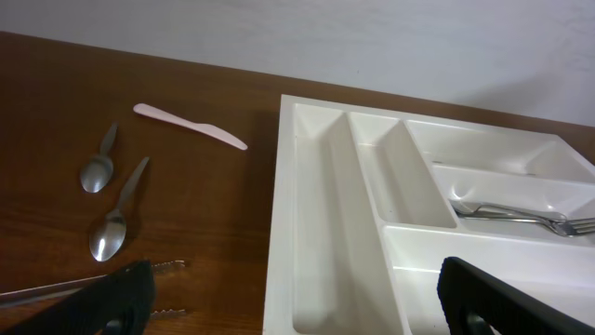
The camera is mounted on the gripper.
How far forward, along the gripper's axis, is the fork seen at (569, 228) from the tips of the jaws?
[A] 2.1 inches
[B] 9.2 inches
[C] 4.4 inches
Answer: B
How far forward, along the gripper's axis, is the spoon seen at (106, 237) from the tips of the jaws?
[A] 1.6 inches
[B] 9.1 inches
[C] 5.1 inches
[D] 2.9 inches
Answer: C
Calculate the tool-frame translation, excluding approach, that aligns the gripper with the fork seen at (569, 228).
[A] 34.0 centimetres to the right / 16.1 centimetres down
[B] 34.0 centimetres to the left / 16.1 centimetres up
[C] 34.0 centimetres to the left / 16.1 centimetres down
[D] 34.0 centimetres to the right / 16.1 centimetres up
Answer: A
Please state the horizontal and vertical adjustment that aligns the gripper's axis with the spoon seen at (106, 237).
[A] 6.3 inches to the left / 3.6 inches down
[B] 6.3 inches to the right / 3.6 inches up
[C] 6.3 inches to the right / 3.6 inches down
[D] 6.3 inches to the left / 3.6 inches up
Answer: A
